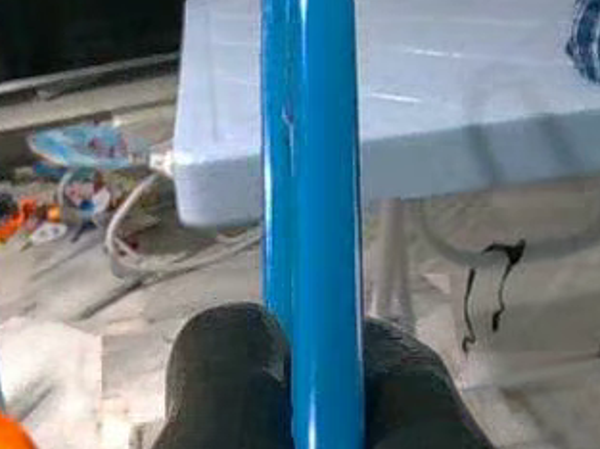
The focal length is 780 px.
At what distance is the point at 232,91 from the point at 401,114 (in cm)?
15.9

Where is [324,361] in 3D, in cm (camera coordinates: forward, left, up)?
(7.0, -0.2, -1.3)

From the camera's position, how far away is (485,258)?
3.320 ft

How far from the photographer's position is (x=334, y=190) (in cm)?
8.0

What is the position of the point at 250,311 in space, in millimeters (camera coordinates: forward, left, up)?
(89, 6, -10)

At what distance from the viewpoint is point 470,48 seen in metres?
0.64

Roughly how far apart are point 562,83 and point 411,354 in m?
0.48

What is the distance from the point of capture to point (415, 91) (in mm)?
548

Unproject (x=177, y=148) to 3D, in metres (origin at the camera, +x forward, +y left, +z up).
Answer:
(0.489, 0.078, 0.047)

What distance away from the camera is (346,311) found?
7.3 centimetres

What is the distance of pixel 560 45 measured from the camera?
2.019 feet

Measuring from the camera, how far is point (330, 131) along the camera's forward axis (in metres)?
0.08

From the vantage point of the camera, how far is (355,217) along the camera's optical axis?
3.12 inches

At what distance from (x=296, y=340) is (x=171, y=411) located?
0.78 inches

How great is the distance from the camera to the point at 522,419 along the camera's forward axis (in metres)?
1.32

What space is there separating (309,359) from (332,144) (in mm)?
24
